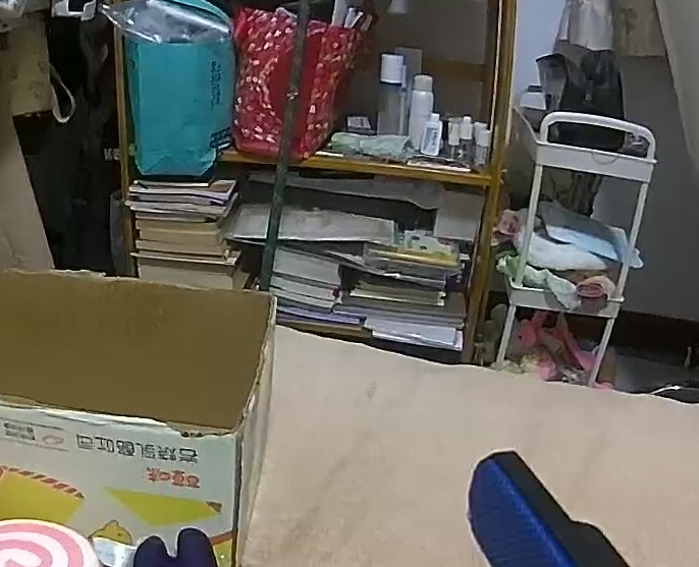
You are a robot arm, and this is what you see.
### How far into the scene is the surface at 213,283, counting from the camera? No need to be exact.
1.19 m.

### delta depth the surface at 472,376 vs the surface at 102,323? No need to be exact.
0.14 m.

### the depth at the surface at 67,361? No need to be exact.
0.41 m.

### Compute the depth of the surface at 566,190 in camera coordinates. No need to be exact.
1.15 m.

